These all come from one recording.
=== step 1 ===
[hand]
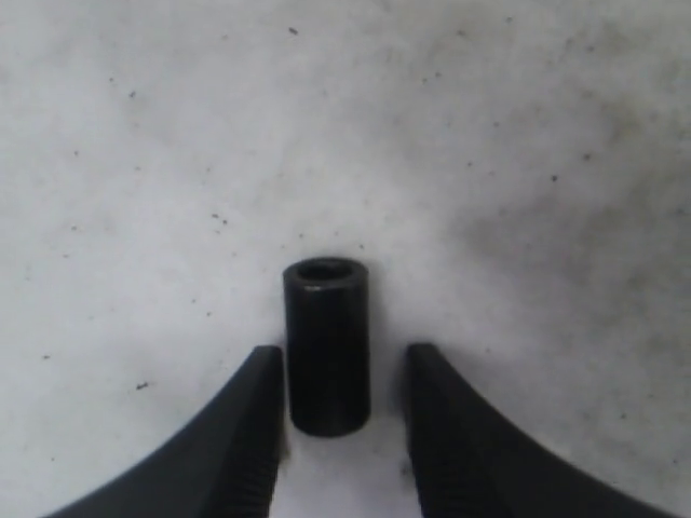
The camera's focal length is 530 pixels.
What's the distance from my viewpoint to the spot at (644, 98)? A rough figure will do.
98 mm or so.

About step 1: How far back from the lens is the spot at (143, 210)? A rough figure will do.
The spot at (143, 210) sits about 121 mm away.

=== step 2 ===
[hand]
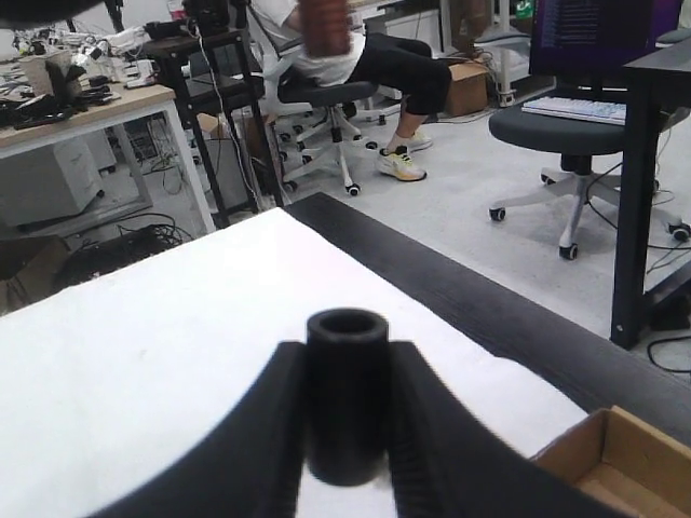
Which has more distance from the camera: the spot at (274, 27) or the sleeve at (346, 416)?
I think the spot at (274, 27).

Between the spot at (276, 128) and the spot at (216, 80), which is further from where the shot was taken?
The more distant is the spot at (276, 128).

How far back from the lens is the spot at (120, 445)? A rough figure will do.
The spot at (120, 445) sits about 409 mm away.

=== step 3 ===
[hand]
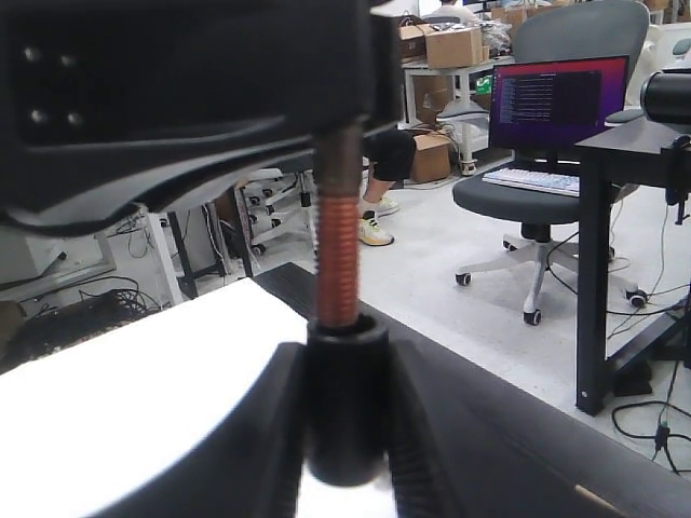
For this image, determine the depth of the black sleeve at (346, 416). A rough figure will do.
Depth: 108 mm.

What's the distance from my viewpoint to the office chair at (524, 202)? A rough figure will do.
1688 mm.

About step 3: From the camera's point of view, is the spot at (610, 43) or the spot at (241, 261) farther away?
The spot at (241, 261).

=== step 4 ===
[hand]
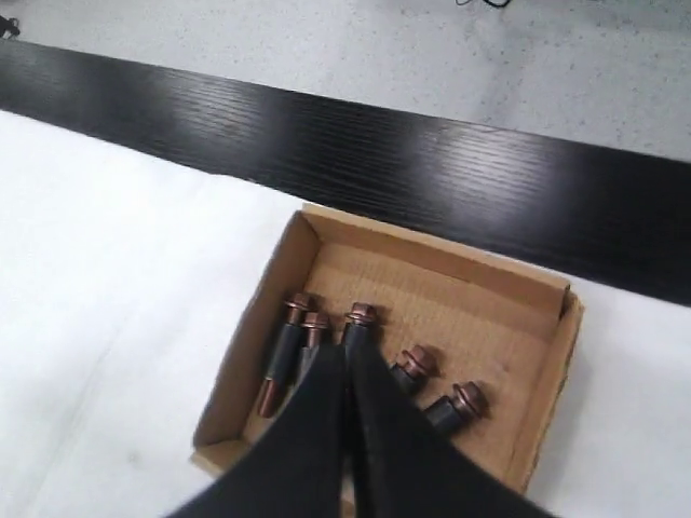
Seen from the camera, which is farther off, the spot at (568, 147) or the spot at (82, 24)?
the spot at (82, 24)

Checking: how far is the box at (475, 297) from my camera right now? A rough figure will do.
Around 308 mm.

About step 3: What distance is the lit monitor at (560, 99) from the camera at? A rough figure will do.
Estimated at 1859 mm.

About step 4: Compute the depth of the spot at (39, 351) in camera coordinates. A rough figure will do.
I'd estimate 409 mm.

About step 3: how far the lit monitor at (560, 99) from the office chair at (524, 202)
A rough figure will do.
Around 445 mm, point to point.

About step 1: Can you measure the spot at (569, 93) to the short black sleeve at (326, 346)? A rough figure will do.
Roughly 67 mm in a straight line.

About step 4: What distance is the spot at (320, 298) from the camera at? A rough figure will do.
Looks like 341 mm.

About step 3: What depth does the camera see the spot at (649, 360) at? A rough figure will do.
About 1614 mm.

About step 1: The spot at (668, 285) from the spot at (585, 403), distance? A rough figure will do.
Roughly 31 mm.

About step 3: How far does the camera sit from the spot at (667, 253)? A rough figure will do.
About 2140 mm from the camera.

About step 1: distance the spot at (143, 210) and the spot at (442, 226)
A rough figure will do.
It's about 67 mm.

